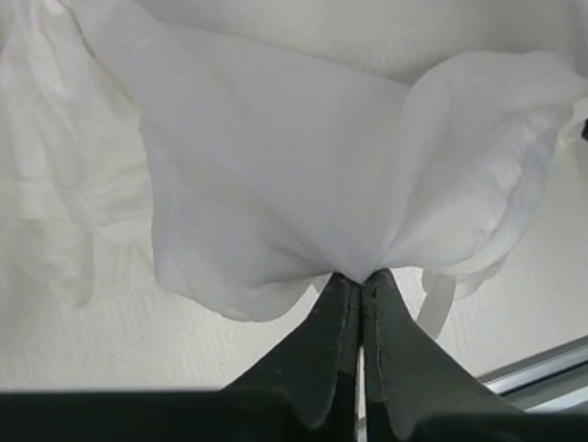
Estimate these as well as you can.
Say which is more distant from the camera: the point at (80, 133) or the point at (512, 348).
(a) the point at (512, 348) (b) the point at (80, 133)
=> (a)
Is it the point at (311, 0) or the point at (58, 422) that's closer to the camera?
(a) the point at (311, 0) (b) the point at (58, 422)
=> (b)
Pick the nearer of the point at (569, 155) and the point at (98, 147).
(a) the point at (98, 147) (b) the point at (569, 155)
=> (a)
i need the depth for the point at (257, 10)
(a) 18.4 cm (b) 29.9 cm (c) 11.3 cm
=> (b)
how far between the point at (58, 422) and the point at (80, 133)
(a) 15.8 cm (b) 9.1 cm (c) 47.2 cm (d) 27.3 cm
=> (d)
